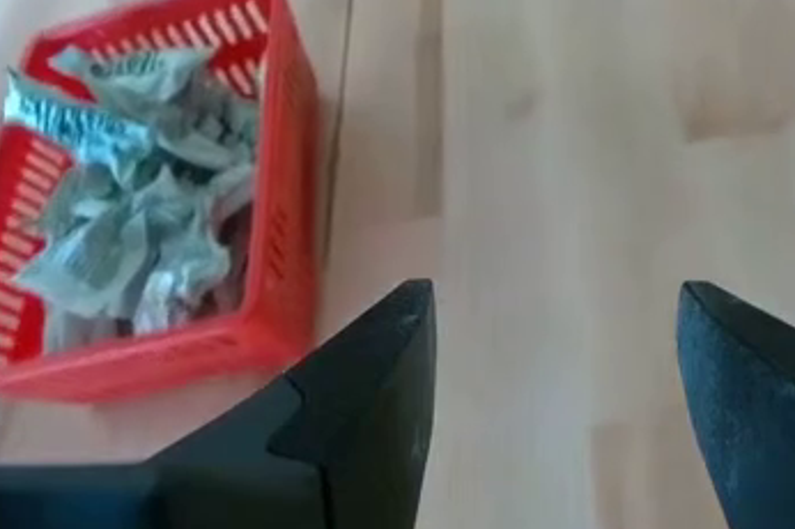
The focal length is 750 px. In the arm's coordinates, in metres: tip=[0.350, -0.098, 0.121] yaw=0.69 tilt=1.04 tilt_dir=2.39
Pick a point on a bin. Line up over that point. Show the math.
Bin: pixel (267, 134)
Spot straight below the gripper: (620, 519)
Offset right in the picture ≈ -0.094 m
Offset up in the picture ≈ 0.102 m
Picture right, in the arm's axes = (cos(yaw), sin(yaw)) = (cos(0.69), sin(0.69)) = (0.771, 0.637)
Picture up, in the arm's axes = (-sin(yaw), cos(yaw)) = (-0.637, 0.771)
Move = offset right * picture right + offset up * picture up = -0.094 * (0.771, 0.637) + 0.102 * (-0.637, 0.771) = (-0.137, 0.019) m
Target = tip + move = (0.350, -0.098) + (-0.137, 0.019) = (0.213, -0.079) m
Distance to move = sqrt((-0.137)^2 + 0.019^2) = 0.138 m
Lined up before the move (within 0.02 m)? 0.138 >= 0.02, so no
